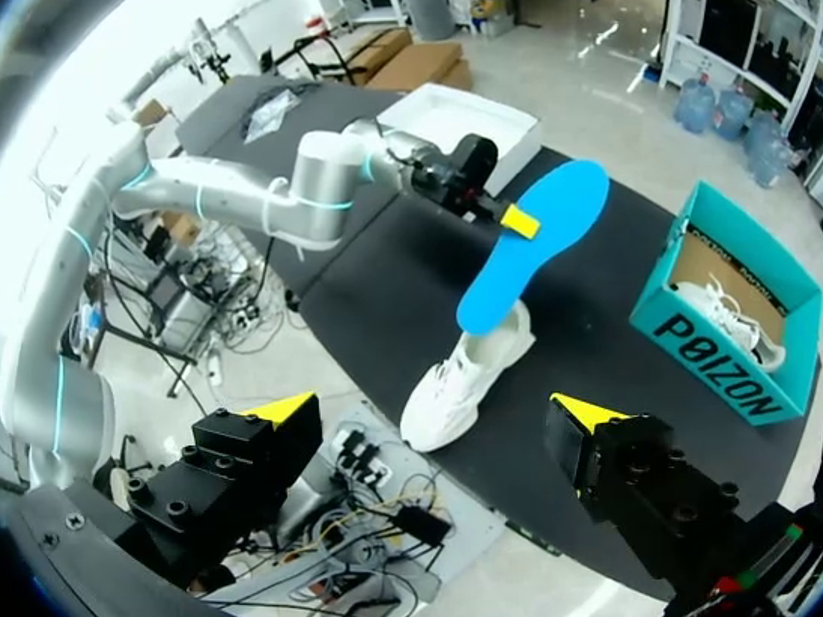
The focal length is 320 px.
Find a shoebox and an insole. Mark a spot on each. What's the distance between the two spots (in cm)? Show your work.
Shoebox: at (704, 358), depth ≈ 38.5 cm
Insole: at (530, 243), depth ≈ 35.8 cm
Offset across the image ≈ 38.4 cm
Depth offset = 38.5 - 35.8 = 2.7 cm
Total distance = √(offset across the image² + depth offset²) = √(38.4² + 2.7²) = 38.5 cm
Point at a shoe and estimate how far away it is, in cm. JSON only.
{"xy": [456, 384], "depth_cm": 42.8}
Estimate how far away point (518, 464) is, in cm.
45.8
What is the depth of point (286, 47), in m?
3.40
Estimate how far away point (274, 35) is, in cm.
308.8
